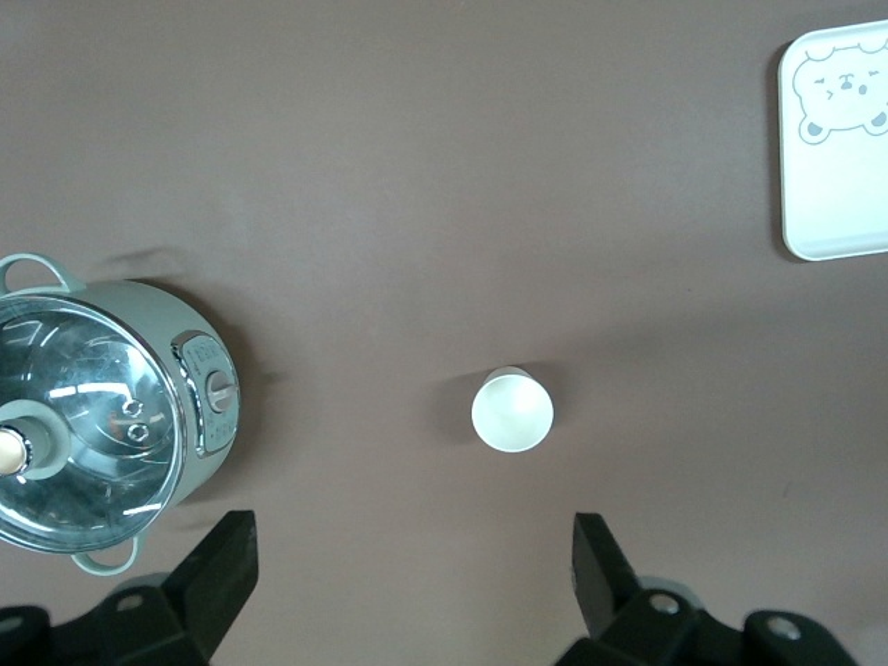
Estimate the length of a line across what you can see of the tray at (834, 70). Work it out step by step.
Real size ≈ 21.9 cm
Edges: (833, 29), (833, 257)
Size in pixels = 257 - 29 = 228 px
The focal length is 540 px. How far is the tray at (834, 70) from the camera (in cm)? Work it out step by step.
Depth = focal length * real size / size in pixels = 540 * 21.9 / 228 = 51.9 cm
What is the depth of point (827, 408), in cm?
58.5
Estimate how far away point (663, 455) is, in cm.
60.1
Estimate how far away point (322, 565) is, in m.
0.638
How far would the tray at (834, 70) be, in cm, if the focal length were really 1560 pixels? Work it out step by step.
Depth = focal length * real size / size in pixels = 1560 * 21.9 / 228 = 149.8 cm
